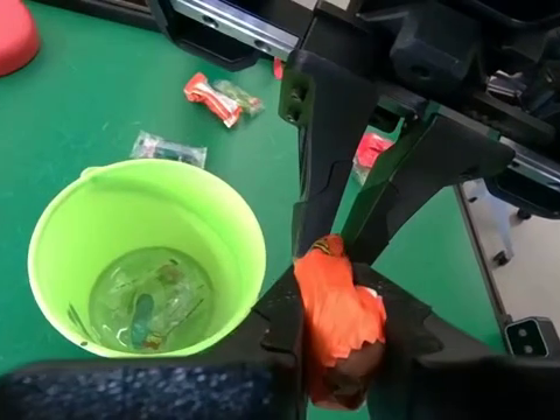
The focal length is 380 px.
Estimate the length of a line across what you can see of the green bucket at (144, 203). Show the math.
True size ≈ 14.4 cm
Edge pixels: (28, 257), (265, 257)
Size in the image = 265 − 28 = 237 px
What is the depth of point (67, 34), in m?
0.469
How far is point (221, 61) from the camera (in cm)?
15.9
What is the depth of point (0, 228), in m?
0.331
